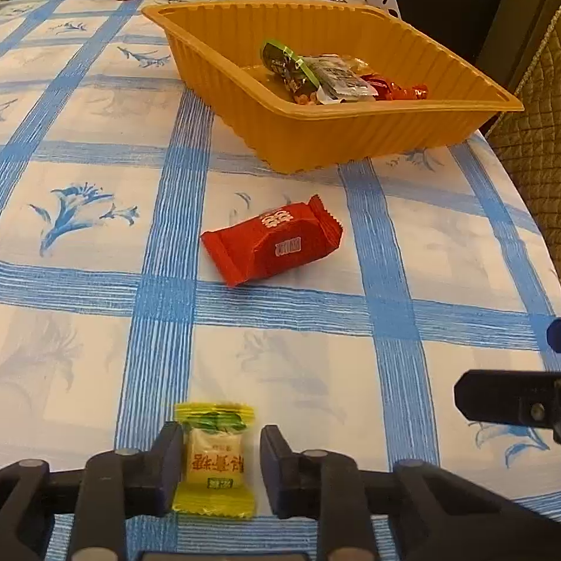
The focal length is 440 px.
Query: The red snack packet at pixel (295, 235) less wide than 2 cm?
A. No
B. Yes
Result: A.
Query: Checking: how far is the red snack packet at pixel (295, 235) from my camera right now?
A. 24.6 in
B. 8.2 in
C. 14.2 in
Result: B.
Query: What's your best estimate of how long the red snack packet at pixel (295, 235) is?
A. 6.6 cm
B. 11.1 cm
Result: A.
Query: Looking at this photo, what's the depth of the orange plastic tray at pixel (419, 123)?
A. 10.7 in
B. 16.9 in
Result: A.
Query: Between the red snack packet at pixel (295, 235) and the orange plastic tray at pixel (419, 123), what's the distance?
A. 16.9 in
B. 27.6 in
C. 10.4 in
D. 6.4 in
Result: D.
